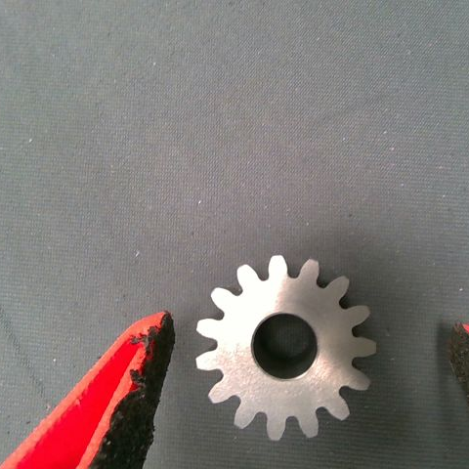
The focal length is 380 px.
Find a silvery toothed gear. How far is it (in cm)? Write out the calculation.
Position in the image: (280, 398)
Edges: (283, 431), (288, 273)
Apparent span = sqrt((288 - 283)^2 + (431 - 273)^2) = 158 px
Real span: about 3.6 cm
Depth = focal length * real span / apparent span = 380 * 3.6 / 158 = 8.7 cm
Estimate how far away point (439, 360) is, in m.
0.110
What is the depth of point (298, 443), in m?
0.109
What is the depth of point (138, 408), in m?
0.071
